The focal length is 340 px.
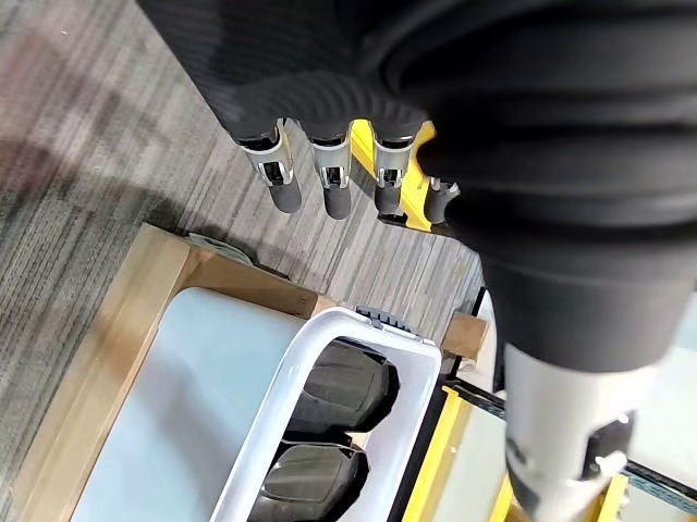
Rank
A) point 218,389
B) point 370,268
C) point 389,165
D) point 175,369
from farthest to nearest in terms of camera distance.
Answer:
point 370,268, point 175,369, point 218,389, point 389,165

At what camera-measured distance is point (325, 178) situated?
0.537 feet

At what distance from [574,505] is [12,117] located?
0.698 metres

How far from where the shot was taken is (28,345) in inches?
20.60

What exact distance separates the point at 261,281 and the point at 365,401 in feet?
0.899

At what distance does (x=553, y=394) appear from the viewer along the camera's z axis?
0.215 ft

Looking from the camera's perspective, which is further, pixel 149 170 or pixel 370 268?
pixel 370 268

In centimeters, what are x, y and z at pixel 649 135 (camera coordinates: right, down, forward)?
(3.7, -1.9, 4.3)

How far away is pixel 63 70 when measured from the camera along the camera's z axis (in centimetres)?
48.2

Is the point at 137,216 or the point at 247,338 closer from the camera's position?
the point at 247,338

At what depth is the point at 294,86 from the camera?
7.6cm

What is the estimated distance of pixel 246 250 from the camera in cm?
79.0

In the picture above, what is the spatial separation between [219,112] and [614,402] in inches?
4.54

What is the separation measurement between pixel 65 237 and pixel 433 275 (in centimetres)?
139.7

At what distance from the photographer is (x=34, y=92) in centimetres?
46.6

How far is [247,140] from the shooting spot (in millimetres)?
119

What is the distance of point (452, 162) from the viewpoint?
6.0 centimetres

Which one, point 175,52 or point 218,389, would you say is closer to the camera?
point 175,52

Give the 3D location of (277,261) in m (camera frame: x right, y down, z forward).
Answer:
(-0.203, -0.051, 0.870)

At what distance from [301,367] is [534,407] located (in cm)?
25.3

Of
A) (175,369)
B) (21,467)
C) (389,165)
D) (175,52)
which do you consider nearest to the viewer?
(175,52)

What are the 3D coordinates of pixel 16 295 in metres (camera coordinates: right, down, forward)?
(-0.502, 0.021, 0.499)

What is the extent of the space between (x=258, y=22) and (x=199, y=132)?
69.7 cm
